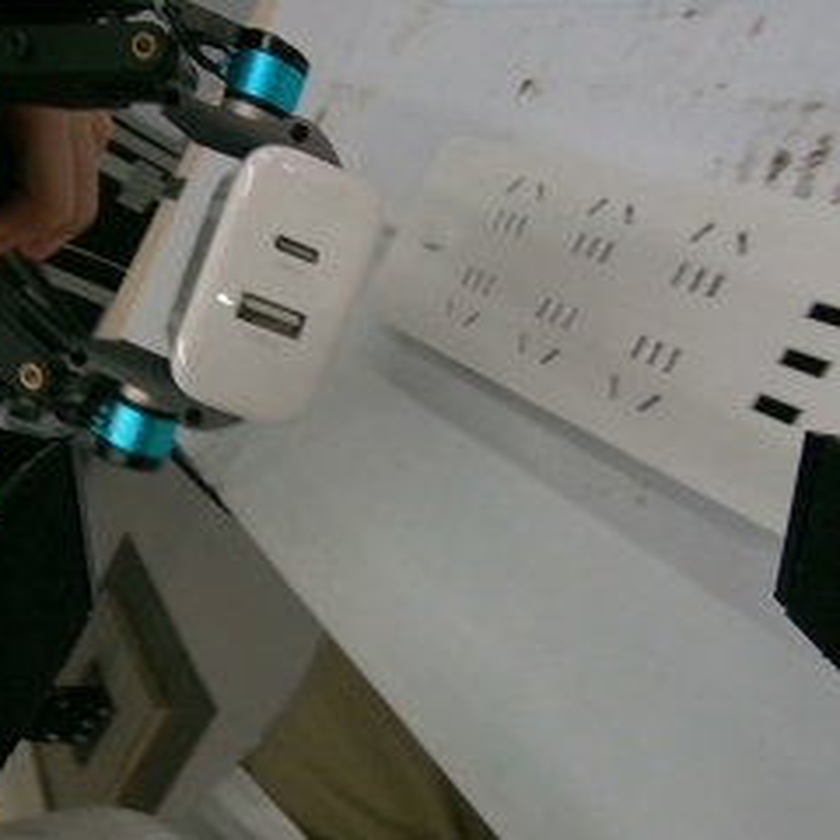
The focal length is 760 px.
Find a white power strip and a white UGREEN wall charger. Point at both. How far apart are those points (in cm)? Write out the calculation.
White power strip: pixel (712, 316), depth: about 22.2 cm
White UGREEN wall charger: pixel (288, 239), depth: about 13.2 cm
Difference in the image plane: about 11.6 cm
Depth difference = 22.2 - 13.2 = 9.0 cm
Distance = sqrt(difference in the image plane^2 + depth difference^2) = sqrt(11.6^2 + 9.0^2) = 14.7 cm
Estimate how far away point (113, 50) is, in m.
0.151
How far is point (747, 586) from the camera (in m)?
0.220
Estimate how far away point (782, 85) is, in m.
0.259
